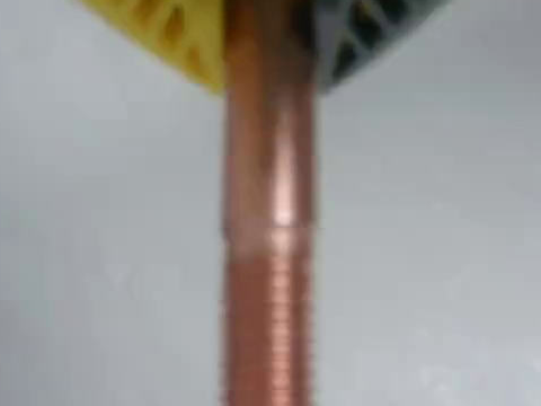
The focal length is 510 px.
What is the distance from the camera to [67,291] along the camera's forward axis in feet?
0.770

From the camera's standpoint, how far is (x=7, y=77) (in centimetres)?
19.3

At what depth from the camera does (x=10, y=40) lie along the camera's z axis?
18.8 cm

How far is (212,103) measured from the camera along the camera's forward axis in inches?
8.04

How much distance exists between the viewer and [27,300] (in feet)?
0.769

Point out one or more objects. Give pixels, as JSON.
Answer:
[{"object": "copper bolt", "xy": [267, 258]}]

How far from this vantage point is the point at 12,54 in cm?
19.0

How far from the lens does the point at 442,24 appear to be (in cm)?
20.0

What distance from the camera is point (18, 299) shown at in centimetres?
23.4
